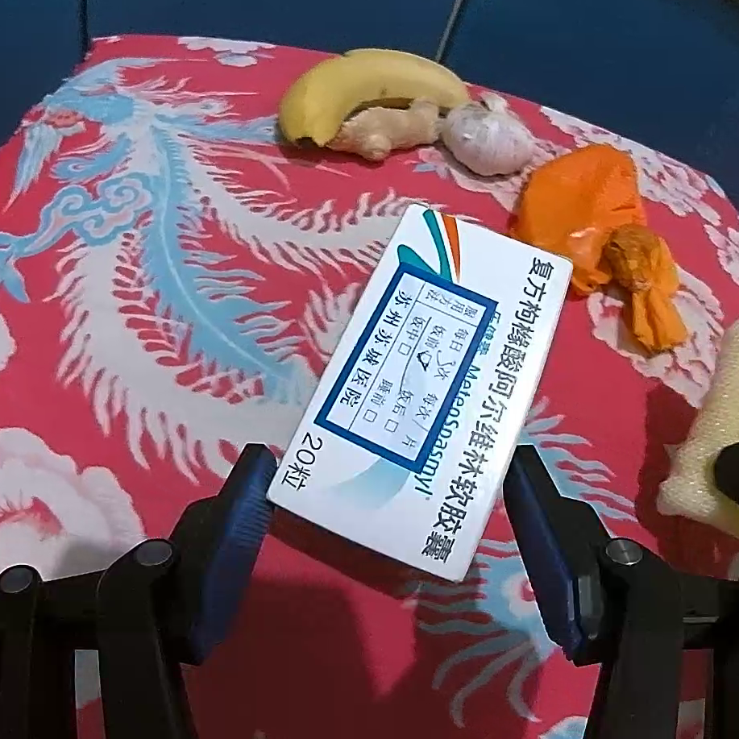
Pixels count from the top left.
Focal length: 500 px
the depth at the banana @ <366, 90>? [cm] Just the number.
27.0

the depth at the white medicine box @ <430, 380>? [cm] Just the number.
11.7

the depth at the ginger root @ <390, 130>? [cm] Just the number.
25.1

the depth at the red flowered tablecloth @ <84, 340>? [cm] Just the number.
15.2

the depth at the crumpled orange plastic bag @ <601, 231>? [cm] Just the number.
22.7

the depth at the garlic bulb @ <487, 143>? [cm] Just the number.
25.7

